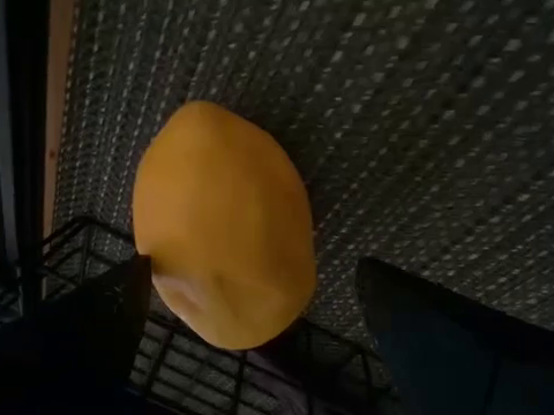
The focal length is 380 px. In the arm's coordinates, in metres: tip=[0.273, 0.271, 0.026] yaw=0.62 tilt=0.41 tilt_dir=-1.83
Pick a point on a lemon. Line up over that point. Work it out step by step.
Lemon: pixel (225, 225)
Where the gripper would land: (262, 276)
Gap right in the image ≈ -0.011 m
Gap up in the image ≈ 0.015 m
Image right, in the arm's axes = (cos(yaw), sin(yaw)) = (cos(0.62), sin(0.62)) = (0.814, 0.581)
Image up, in the arm's axes = (-sin(yaw), cos(yaw)) = (-0.581, 0.814)
Move = gap right * image right + gap up * image up = -0.011 * (0.814, 0.581) + 0.015 * (-0.581, 0.814) = (-0.018, 0.006) m
Target = tip + move = (0.273, 0.271) + (-0.018, 0.006) = (0.255, 0.277) m
Distance to move = sqrt((-0.018)^2 + 0.006^2) = 0.019 m
Lined up before the move (within 0.02 m)? 0.019 < 0.02, so yes
